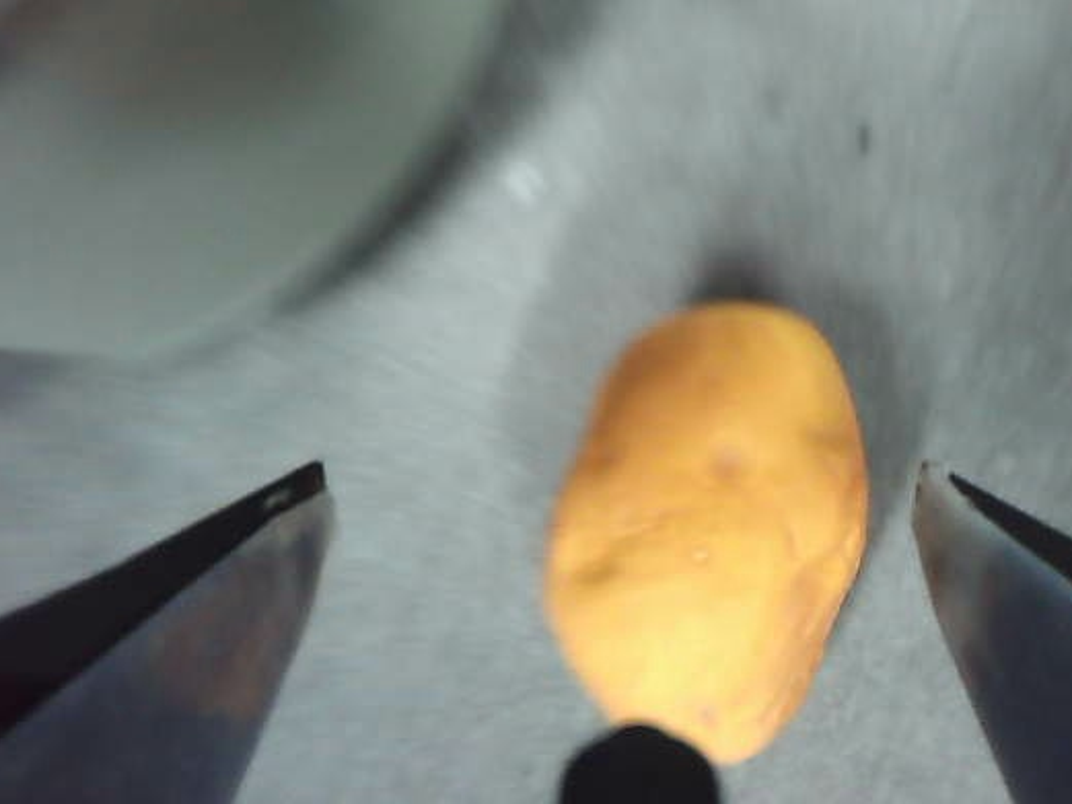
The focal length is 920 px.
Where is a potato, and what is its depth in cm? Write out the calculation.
Pixel: (706, 531)
Edge pixels: (633, 720), (794, 315)
Apparent span = √((794 − 633)² + (720 − 315)²) = 436 px
True span ≈ 8.4 cm
Depth = focal length × true span / apparent span = 920 × 8.4 / 436 = 17.7 cm
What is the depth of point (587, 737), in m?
0.226
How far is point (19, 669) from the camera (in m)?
0.074
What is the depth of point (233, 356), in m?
0.252
